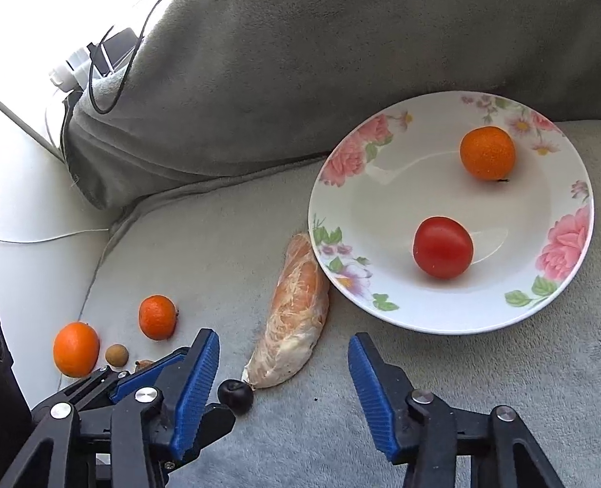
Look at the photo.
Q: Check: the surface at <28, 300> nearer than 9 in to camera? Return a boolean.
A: False
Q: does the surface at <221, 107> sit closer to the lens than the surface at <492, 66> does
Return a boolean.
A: False
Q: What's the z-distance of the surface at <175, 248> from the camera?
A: About 13 in.
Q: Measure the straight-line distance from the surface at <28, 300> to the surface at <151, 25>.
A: About 17 in.
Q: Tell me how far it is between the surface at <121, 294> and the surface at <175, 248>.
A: About 4 in.
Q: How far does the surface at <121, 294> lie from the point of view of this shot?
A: About 13 in.
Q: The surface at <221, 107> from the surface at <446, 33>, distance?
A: About 7 in.
